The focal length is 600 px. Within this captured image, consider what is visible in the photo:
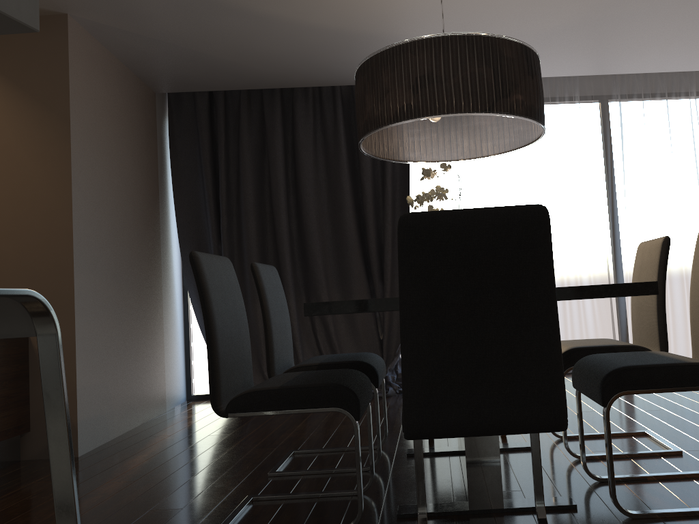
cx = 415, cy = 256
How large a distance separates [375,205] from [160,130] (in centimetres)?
183

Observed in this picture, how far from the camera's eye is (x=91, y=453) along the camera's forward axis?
11.0 ft

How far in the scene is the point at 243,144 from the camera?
4.98 metres

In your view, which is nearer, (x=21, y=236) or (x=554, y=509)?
(x=554, y=509)

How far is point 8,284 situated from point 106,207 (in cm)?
71

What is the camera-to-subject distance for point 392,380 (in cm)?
482

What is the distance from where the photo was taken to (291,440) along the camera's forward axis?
3362 millimetres

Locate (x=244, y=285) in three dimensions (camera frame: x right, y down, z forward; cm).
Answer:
(-140, 24, 490)

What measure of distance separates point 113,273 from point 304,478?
2.08m

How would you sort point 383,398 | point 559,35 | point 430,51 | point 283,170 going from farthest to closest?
point 283,170
point 559,35
point 383,398
point 430,51

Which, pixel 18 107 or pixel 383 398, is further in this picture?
pixel 18 107

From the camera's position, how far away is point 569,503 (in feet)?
6.82

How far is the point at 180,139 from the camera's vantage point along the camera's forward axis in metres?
5.07

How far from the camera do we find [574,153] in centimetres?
539

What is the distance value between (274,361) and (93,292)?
154cm

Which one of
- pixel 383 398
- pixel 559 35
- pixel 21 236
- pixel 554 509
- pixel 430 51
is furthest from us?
pixel 559 35

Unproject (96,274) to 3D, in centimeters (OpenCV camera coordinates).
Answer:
(-192, 11, 361)

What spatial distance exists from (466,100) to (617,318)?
12.2 ft

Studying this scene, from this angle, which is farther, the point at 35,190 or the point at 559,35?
the point at 559,35

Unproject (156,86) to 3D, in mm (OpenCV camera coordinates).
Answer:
(-1997, -1311, 4636)

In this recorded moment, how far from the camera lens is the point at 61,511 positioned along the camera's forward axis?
828 millimetres

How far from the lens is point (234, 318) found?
223 cm

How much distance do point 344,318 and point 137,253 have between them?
1675mm
